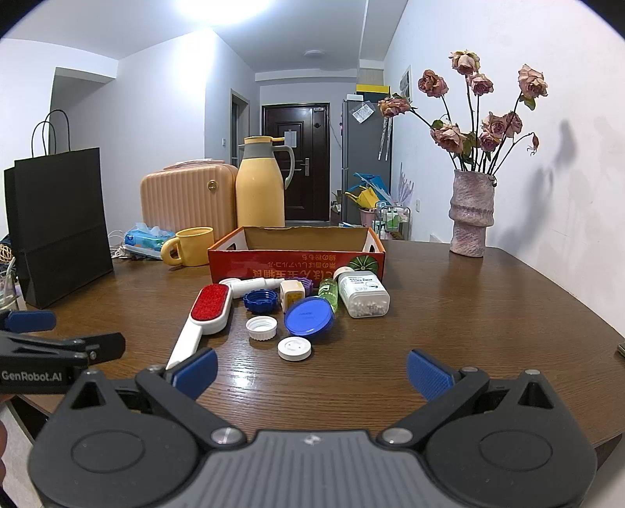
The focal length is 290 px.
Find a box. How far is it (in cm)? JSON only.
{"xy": [270, 253], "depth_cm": 50.8}
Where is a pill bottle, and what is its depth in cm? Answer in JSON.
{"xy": [363, 293], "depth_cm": 41.6}
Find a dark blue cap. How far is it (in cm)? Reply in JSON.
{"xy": [311, 316], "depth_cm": 37.8}
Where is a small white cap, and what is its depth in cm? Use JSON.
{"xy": [261, 327], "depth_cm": 37.8}
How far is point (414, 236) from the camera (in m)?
2.109
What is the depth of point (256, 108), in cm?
415.7
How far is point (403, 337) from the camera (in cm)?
37.7
